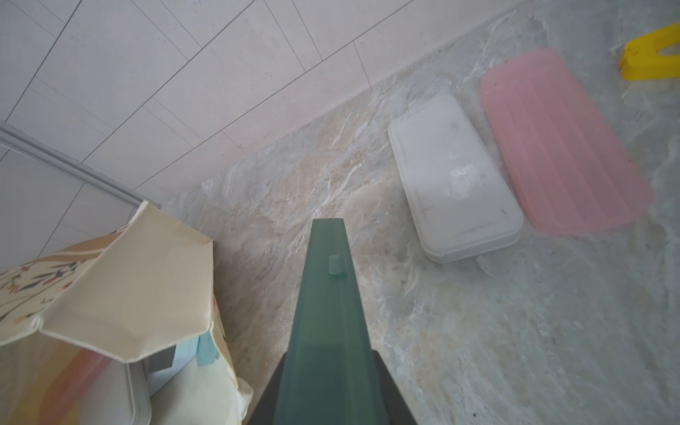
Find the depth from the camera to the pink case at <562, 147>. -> Approx. 24.0 centimeters
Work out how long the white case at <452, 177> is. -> Approx. 19.8 centimeters
